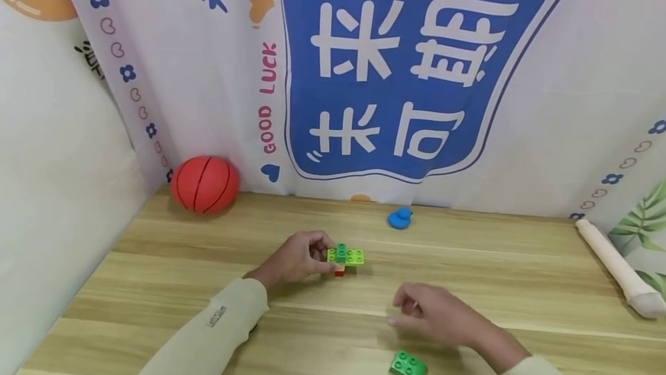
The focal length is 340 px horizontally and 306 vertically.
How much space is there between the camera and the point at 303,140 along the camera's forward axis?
0.651m

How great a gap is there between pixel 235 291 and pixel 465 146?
50.5 centimetres

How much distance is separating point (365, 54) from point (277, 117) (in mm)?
227

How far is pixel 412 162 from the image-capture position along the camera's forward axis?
69.7cm

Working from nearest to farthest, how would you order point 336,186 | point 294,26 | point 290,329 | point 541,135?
point 294,26
point 290,329
point 541,135
point 336,186

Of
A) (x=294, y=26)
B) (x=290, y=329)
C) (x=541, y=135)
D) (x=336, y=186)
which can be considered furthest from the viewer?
(x=336, y=186)

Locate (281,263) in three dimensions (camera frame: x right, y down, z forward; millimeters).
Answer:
(-80, 131, 532)

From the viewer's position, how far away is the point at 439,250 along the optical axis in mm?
687

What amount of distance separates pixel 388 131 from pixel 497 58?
0.215 m

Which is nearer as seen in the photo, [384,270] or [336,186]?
[384,270]

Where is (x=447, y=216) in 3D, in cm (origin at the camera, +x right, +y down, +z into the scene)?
(25.4, 7.3, 76.7)

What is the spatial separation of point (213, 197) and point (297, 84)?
287 millimetres

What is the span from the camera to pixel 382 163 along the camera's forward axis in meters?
0.702

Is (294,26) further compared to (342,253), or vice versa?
(342,253)

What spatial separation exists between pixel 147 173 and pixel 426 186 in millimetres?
601

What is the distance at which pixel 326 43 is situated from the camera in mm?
495

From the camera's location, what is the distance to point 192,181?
644 millimetres

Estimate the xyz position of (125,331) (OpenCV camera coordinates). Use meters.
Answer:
(-0.316, 0.244, 0.524)

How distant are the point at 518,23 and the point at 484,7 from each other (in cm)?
6.7

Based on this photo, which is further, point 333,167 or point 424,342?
point 333,167

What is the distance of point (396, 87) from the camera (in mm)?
571

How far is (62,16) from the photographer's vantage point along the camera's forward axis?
488 mm

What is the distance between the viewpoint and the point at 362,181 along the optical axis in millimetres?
749
